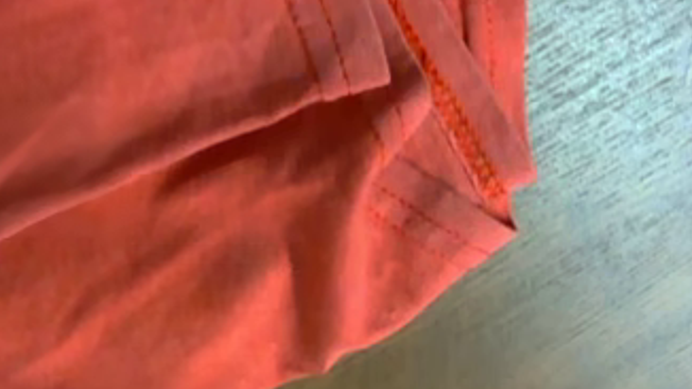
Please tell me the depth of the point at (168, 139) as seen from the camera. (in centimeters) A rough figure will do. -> 16 centimeters
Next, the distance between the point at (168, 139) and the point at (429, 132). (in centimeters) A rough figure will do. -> 6 centimeters
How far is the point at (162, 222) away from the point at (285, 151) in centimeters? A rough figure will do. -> 4 centimeters
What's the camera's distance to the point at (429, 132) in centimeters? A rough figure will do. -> 18 centimeters
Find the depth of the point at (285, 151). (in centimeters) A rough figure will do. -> 16 centimeters
